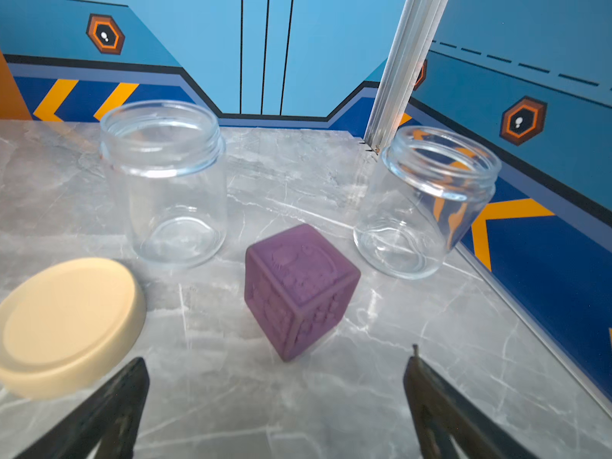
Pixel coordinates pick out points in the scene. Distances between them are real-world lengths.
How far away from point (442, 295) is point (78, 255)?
0.318m

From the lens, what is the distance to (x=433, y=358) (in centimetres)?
20.2

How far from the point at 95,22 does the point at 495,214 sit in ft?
1.871

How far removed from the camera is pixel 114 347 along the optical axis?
5.70 inches

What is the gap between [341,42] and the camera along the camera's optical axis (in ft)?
1.380

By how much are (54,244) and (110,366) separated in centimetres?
13.0

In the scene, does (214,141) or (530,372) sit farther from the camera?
(530,372)

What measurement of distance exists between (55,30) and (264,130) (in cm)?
31.0

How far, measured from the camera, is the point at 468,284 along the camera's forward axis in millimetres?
265

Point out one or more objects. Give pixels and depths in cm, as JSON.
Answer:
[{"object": "jars", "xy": [166, 186], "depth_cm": 15.7}, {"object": "table", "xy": [274, 417], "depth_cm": 15.2}]

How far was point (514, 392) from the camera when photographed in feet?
0.649

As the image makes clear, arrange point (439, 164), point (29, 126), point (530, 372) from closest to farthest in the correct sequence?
point (439, 164) → point (530, 372) → point (29, 126)

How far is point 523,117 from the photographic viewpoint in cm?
30.9

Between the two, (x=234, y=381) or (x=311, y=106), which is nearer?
(x=234, y=381)

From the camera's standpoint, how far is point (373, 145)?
512 millimetres

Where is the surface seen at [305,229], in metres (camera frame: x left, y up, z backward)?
(0.002, 0.000, -0.191)

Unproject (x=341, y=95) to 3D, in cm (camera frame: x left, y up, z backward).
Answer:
(-6.1, 23.0, -47.6)

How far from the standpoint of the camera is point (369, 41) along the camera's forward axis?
1.417 feet
